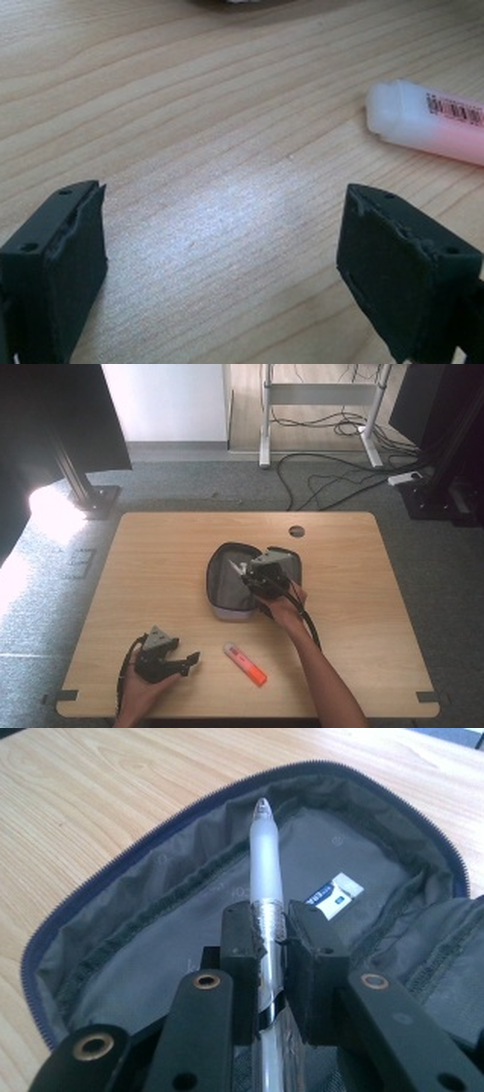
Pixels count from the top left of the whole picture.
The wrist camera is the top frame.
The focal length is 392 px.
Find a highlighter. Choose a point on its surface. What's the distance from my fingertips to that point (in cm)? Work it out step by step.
Where the fingertips would meet: pixel (232, 222), depth ≈ 11.2 cm
Highlighter: pixel (475, 135), depth ≈ 14.0 cm
Forward = object depth - fingertip depth = 14.0 - 11.2 = 2.8 cm
Right of the fingertips ≈ 9.1 cm
Down from the fingertips ≈ -3.1 cm
Distance = sqrt(forward^2 + right^2 + down^2) = sqrt(2.8^2 + 9.1^2 + (-3.1)^2) = 10.0 cm
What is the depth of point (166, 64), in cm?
14.7
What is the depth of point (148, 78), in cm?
14.2
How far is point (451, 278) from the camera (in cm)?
6.5
